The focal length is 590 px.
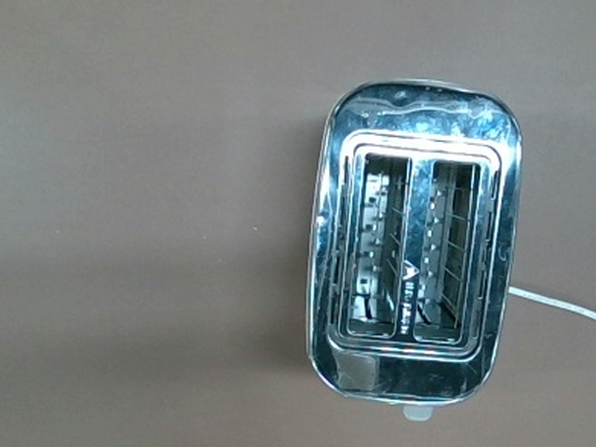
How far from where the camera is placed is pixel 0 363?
0.665 m

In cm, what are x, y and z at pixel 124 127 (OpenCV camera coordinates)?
(-17.7, -9.8, 63.4)

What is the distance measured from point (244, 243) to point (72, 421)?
0.914 feet

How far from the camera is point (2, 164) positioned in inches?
25.47

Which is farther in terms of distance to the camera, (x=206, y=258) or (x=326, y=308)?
(x=206, y=258)

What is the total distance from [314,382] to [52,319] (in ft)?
0.953

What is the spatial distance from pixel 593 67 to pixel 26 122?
587 mm

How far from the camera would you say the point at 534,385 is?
61.7 centimetres

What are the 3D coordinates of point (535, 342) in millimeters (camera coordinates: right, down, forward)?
(259, 129, 614)

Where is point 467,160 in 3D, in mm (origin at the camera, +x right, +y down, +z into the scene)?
(126, -46, 431)

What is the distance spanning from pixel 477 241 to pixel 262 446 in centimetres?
35.8

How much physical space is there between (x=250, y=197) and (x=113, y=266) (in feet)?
0.540

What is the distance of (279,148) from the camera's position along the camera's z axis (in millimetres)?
622

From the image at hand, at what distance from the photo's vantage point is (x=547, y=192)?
601 millimetres

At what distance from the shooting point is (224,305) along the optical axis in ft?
2.098

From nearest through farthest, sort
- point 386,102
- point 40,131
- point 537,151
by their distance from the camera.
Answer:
point 386,102 < point 537,151 < point 40,131

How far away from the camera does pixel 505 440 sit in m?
0.625

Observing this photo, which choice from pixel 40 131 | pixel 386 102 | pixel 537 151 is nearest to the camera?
pixel 386 102

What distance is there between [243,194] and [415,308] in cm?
25.0

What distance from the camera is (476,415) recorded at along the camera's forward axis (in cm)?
62.6

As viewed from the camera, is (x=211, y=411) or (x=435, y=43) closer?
(x=435, y=43)

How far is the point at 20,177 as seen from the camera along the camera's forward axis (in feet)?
2.121

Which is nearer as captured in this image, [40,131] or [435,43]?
[435,43]
